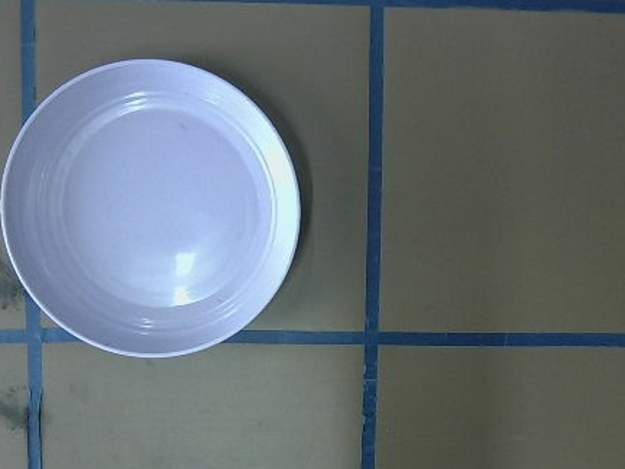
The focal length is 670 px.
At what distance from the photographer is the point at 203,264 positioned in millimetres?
484

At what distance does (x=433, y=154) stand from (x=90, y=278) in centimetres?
25.9

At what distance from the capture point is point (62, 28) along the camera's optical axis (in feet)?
1.58

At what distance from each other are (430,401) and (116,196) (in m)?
0.27

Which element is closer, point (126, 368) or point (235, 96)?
point (235, 96)

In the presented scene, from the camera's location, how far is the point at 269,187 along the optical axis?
1.554 ft

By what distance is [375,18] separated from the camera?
0.47 m

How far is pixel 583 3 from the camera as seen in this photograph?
465mm

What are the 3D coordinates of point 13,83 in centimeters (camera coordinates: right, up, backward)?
(-20.8, 10.5, -48.5)

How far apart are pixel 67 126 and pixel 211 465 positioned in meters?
0.26

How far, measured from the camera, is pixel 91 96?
0.47 meters

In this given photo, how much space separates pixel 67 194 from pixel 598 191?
377mm

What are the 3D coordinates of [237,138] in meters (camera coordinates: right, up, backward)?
(-0.052, 0.067, -0.475)

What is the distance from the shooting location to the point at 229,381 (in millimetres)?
489

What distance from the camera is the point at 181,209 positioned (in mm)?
482

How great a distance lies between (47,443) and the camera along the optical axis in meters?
0.50

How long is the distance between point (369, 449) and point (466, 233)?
174mm

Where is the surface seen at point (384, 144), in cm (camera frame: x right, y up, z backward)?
(5.1, 6.4, -47.6)

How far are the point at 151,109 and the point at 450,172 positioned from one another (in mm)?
215
